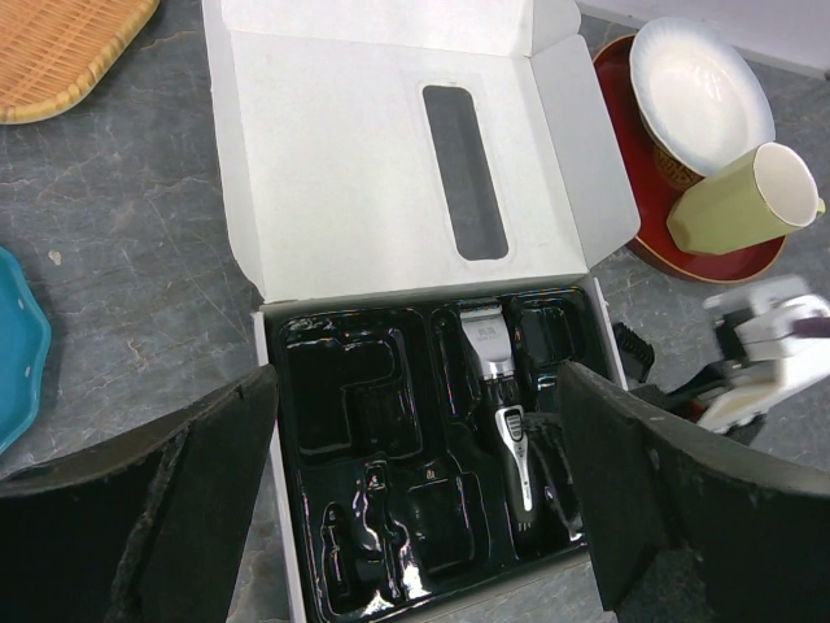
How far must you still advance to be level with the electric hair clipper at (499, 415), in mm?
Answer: 97 millimeters along the approach axis.
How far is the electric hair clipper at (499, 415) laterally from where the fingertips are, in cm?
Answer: 5.8 centimeters right or so.
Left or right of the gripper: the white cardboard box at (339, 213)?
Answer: Easy: left.
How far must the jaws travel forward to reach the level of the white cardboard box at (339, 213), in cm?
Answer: 19.7 centimeters more.
